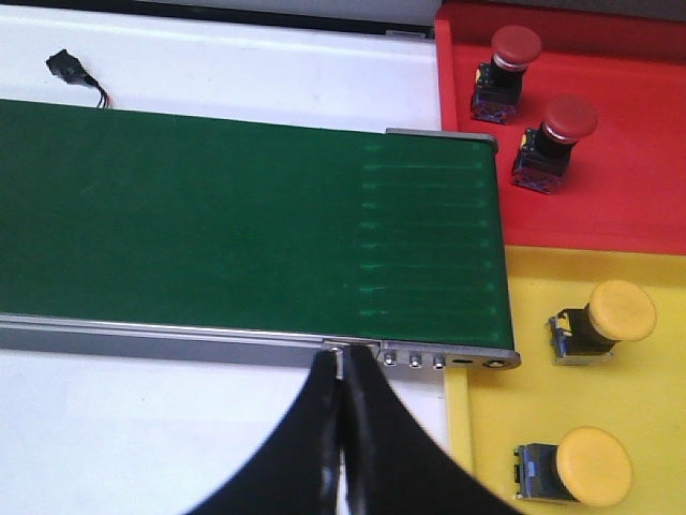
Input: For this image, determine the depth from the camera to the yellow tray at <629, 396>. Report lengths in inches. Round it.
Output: 14
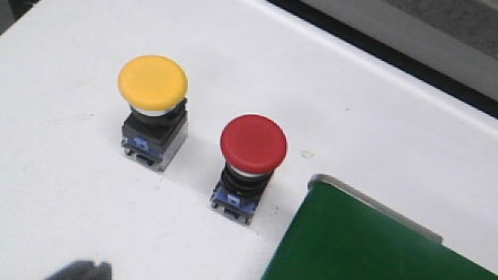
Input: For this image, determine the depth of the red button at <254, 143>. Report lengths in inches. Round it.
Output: 12
